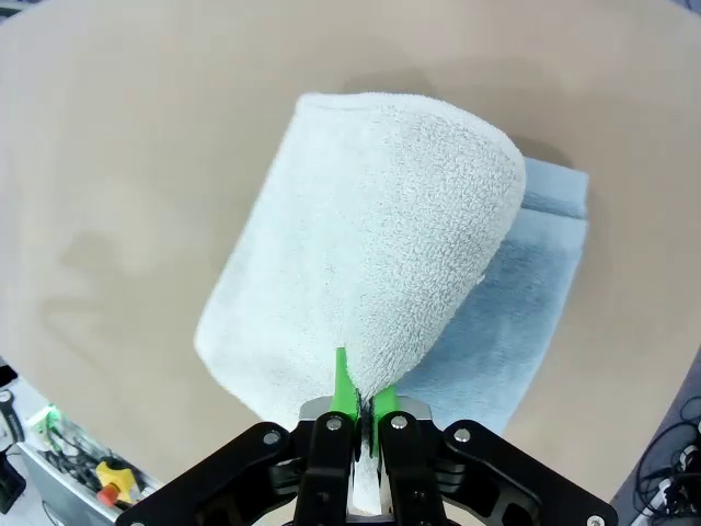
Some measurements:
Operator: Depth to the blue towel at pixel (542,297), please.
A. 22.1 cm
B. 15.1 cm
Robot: A
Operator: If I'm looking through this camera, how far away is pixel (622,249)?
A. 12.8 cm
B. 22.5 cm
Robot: B
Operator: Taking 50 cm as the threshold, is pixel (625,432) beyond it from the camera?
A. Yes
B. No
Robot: B
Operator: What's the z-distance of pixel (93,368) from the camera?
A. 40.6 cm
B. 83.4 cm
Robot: A
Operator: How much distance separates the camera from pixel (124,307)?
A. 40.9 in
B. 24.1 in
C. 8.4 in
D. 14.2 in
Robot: D
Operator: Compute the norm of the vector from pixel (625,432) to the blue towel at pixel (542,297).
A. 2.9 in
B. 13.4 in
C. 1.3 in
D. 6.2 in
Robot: D
